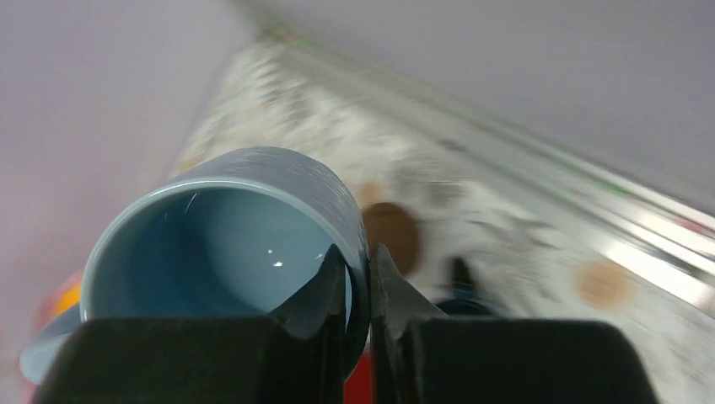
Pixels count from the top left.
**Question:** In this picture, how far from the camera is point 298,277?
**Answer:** 17.0 centimeters

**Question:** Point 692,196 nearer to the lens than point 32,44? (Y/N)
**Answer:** Y

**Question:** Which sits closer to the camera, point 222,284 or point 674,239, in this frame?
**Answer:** Point 222,284

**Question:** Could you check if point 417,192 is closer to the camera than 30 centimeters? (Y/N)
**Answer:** N

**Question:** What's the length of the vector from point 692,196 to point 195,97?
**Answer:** 62.3 centimeters

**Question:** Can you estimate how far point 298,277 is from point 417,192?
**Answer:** 24.9 centimeters

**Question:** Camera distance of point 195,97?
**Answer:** 57.6 centimeters

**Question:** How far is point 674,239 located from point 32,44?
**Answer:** 67.4 centimeters

